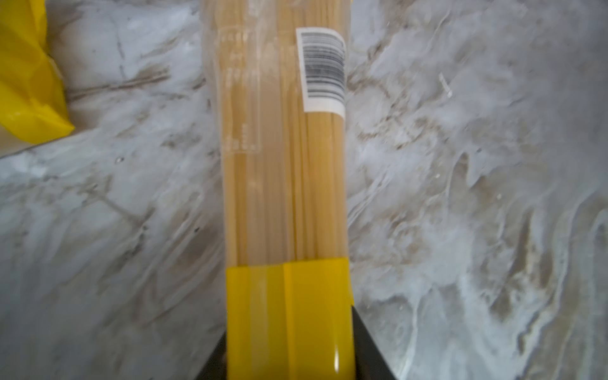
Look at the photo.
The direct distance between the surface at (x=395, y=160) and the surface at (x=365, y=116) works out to 3 cm.
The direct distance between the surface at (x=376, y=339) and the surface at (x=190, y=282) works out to 9 cm.
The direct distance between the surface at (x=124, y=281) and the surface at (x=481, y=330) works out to 18 cm.
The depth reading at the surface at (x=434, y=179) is 13 cm.
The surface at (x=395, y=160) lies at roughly 13 cm from the camera.
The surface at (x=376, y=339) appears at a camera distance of 11 cm.
